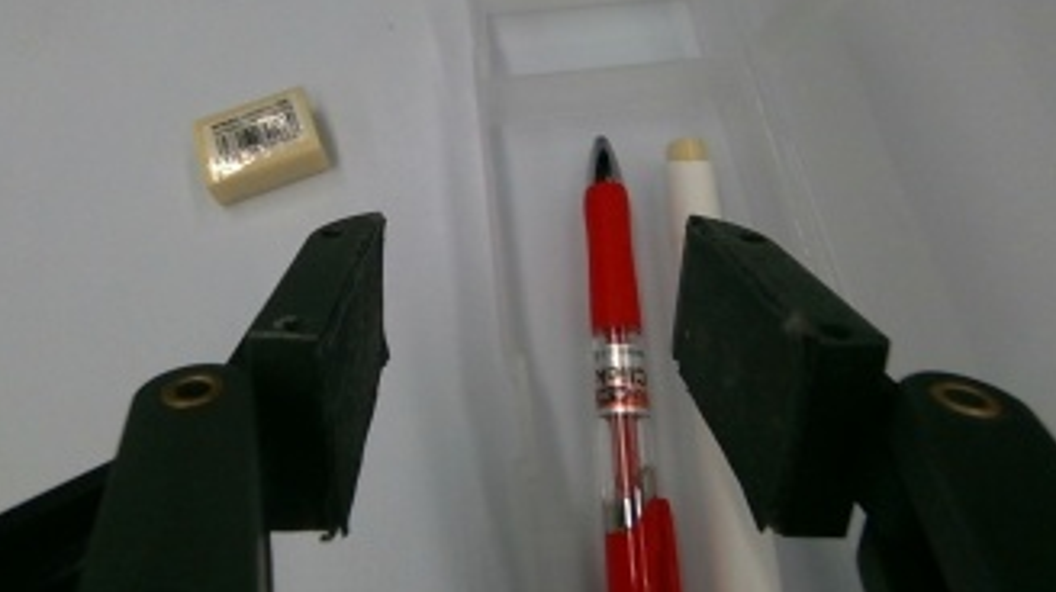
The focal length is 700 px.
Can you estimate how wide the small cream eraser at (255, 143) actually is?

The breadth of the small cream eraser at (255, 143) is about 32 mm.

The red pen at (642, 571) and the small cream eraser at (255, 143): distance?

The segment joining the red pen at (642, 571) and the small cream eraser at (255, 143) has a length of 138 mm.

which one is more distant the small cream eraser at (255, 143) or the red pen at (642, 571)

Comparing how far the small cream eraser at (255, 143) and the red pen at (642, 571) are from the camera, the farther is the small cream eraser.

